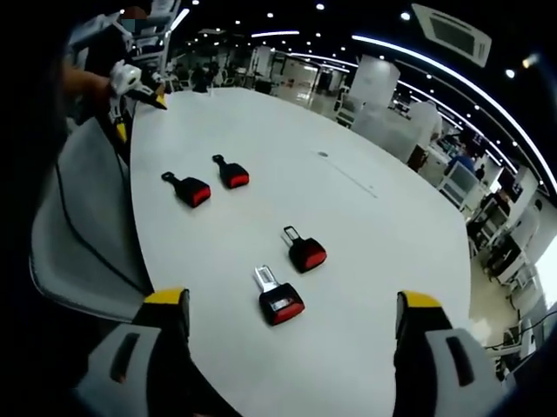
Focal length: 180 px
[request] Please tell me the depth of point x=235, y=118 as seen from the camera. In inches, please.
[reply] Looks like 30.0 in.
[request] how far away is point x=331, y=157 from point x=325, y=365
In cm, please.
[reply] Roughly 63.2 cm.
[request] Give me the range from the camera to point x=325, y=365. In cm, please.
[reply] Roughly 18.2 cm.
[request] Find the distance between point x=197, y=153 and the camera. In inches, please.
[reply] Around 18.6 in.
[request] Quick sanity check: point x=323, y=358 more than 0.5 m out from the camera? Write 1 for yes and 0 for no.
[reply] 0
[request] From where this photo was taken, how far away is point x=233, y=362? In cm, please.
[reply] Looks like 16.5 cm.
